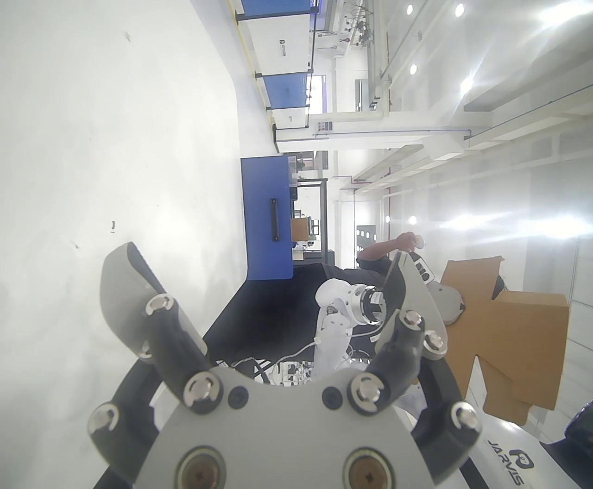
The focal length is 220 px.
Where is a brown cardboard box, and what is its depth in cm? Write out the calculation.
Location: (299, 226)
Opposite edges: (299, 218), (300, 240)
Span in pixels = √((300 − 299)² + (240 − 218)²) = 22 px
Real span ≈ 8.1 cm
Distance from the camera = focal length × real span ÷ span in pixels = 220 × 8.1 ÷ 22 = 81.0 cm
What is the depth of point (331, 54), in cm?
558.9
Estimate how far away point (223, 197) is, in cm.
53.3
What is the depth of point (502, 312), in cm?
25.2
